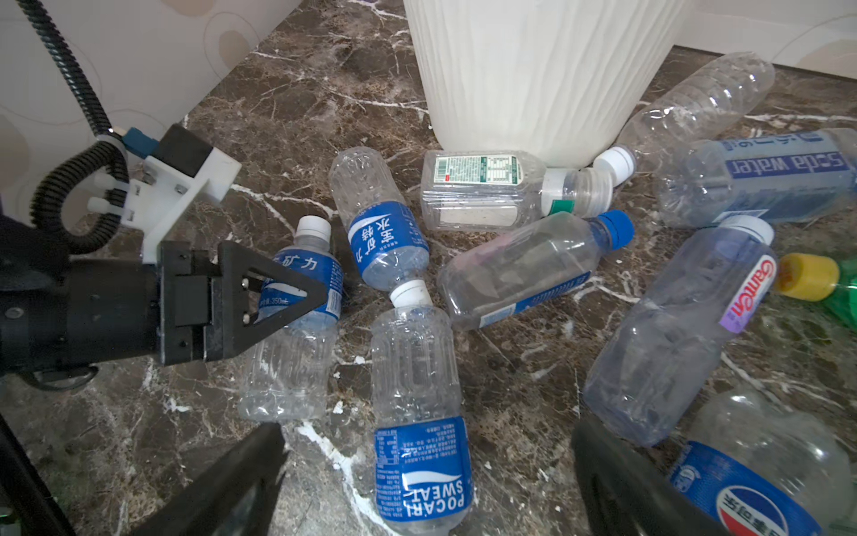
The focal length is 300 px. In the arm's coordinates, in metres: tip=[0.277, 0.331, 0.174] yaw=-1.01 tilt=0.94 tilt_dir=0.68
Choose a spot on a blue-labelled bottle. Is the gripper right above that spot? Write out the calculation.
Blue-labelled bottle: pixel (424, 479)
Where the gripper would land: (453, 430)
Error right in the image ~ -0.017 m
Error up in the image ~ -0.023 m
Image right, in the arm's axes = (cos(yaw), sin(yaw)) = (cos(-1.01), sin(-1.01)) = (0.532, -0.847)
Image up, in the arm's axes = (-sin(yaw), cos(yaw)) = (0.847, 0.532)
Move = error right * image right + error up * image up = -0.017 * (0.532, -0.847) + (-0.023) * (0.847, 0.532) = (-0.029, 0.002) m
Target = tip + move = (0.277, 0.331) + (-0.029, 0.002) = (0.248, 0.333) m
Length of the move = sqrt((-0.029)**2 + 0.002**2) = 0.029 m
Lined up (within 0.02 m)? 0.029 >= 0.02, so no
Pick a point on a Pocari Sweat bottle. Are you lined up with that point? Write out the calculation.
Pocari Sweat bottle: pixel (385, 237)
Where the gripper would land: (453, 430)
Error right in the image ~ -0.047 m
Error up in the image ~ 0.130 m
Image right, in the arm's axes = (cos(yaw), sin(yaw)) = (cos(-1.01), sin(-1.01)) = (0.532, -0.847)
Image up, in the arm's axes = (-sin(yaw), cos(yaw)) = (0.847, 0.532)
Move = error right * image right + error up * image up = -0.047 * (0.532, -0.847) + 0.130 * (0.847, 0.532) = (0.085, 0.109) m
Target = tip + move = (0.277, 0.331) + (0.085, 0.109) = (0.362, 0.440) m
Length of the move = sqrt(0.085**2 + 0.109**2) = 0.138 m
Lined up (within 0.02 m)? 0.138 >= 0.02, so no
